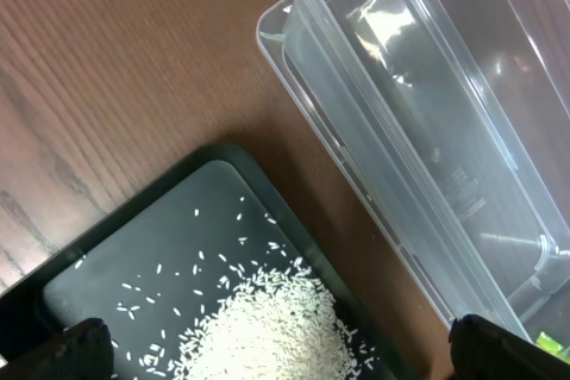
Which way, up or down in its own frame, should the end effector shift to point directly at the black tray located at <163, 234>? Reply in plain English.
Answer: To aim directly at the black tray located at <163, 234>, the end effector must shift, in its own frame, down.
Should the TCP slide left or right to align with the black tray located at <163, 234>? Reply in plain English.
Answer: Horizontally, the black tray located at <163, 234> is offset from the gripper to the left.
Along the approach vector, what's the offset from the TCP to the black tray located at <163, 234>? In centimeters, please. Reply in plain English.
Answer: The forward distance from the fingertips along the tool axis to the black tray located at <163, 234> is 16.3 cm.
